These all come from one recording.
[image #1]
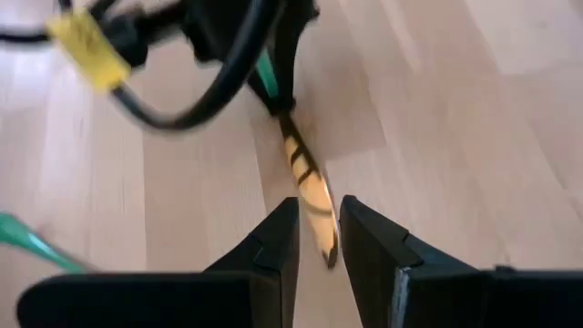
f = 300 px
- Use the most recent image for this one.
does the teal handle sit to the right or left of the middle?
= left
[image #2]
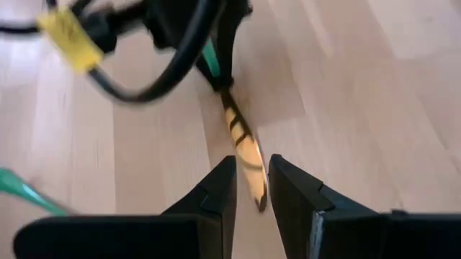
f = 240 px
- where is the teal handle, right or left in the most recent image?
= left
